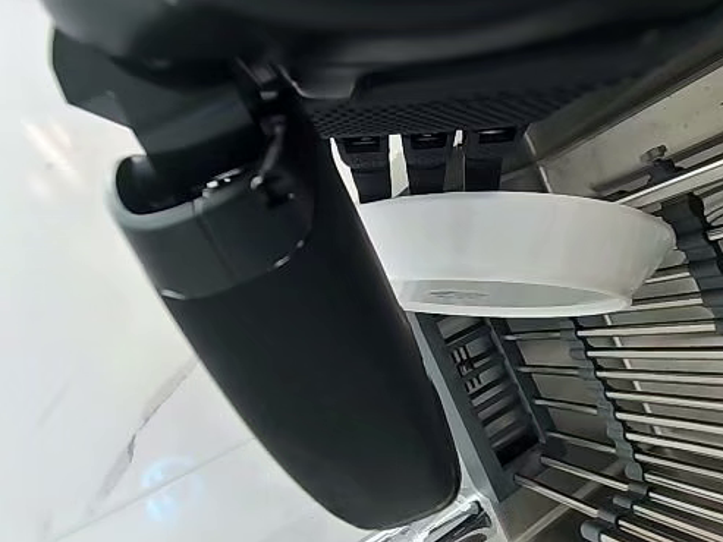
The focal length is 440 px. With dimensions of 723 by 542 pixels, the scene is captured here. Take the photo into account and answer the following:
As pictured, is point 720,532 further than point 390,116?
Yes

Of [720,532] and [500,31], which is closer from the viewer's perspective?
[500,31]

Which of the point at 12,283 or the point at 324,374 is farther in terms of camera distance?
the point at 12,283

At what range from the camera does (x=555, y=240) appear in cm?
15.8

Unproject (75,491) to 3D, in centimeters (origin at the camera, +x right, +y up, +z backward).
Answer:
(-25.4, -19.6, -40.8)

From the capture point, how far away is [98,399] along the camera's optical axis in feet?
1.382

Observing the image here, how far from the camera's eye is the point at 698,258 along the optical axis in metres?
0.204

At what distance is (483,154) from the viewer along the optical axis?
14.1cm

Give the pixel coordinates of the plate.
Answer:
[518, 257]

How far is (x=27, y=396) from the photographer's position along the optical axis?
406mm

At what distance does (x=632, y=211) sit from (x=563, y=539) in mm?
297

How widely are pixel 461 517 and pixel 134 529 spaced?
0.294m

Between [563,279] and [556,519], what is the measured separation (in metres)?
0.290

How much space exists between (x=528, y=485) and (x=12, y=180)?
535 millimetres

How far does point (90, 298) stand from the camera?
1.411 ft

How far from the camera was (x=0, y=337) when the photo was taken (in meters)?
0.406

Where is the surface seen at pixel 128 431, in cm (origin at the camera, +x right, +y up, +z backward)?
(-21.7, -14.9, -42.5)

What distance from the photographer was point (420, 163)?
15.4cm
